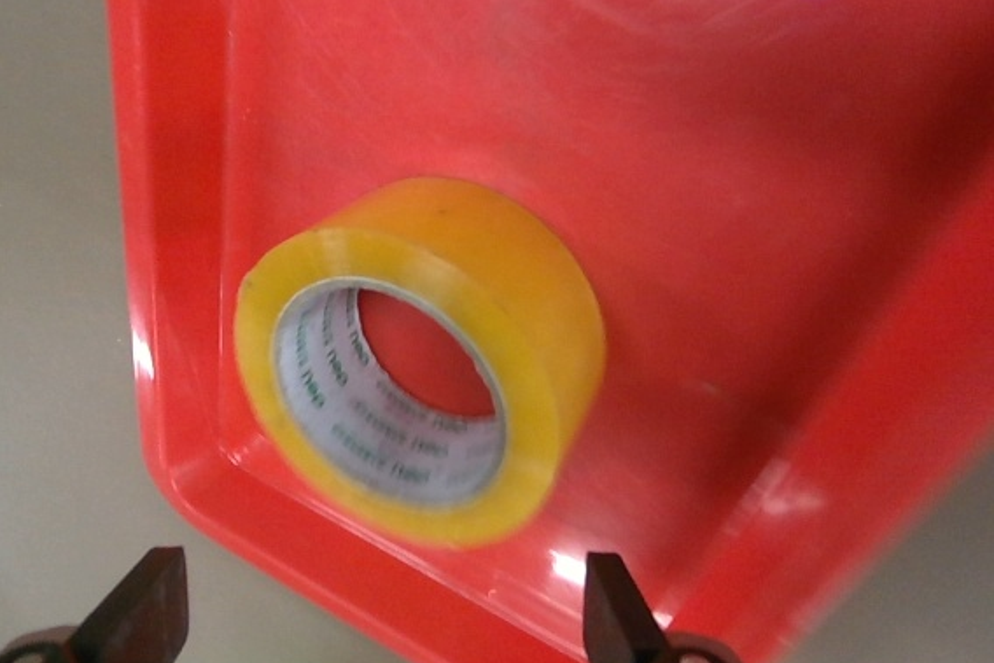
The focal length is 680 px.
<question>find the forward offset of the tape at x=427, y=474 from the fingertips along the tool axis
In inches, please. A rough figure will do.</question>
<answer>About 3 in</answer>
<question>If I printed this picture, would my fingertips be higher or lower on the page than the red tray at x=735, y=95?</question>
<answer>Lower</answer>
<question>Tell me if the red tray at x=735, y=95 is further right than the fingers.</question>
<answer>Yes</answer>
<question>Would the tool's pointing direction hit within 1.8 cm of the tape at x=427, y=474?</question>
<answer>Yes</answer>
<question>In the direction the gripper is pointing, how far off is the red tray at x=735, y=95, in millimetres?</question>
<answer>About 19 mm</answer>
